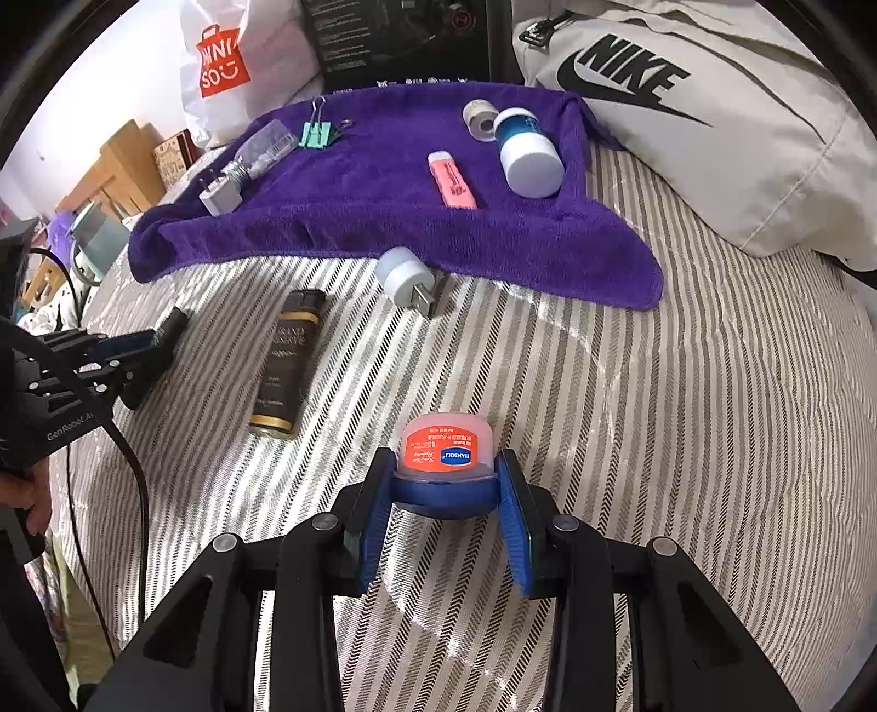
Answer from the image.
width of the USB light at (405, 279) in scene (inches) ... 1
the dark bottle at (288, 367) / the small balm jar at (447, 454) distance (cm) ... 9
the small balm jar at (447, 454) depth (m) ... 0.11
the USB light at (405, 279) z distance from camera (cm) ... 14
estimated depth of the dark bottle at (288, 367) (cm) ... 15
